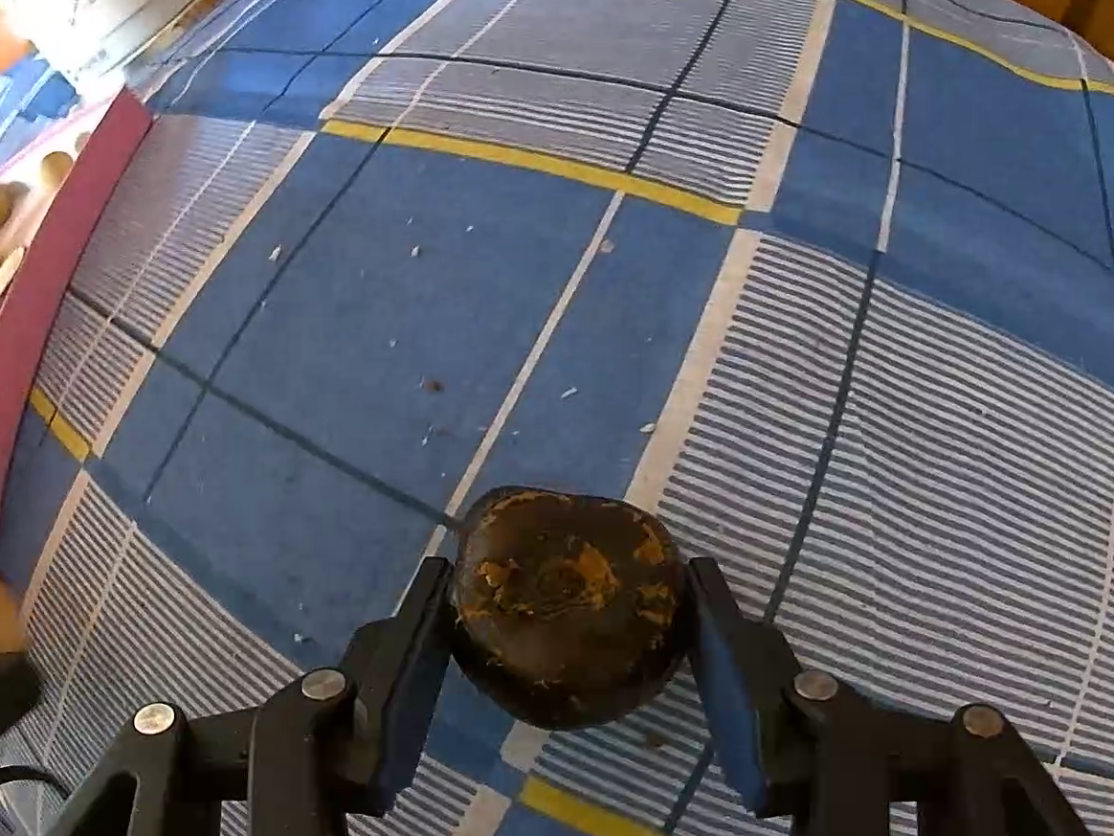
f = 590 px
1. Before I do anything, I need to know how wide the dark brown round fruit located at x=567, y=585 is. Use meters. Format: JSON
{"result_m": 0.043}
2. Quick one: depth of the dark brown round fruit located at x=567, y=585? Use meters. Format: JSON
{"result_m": 0.103}
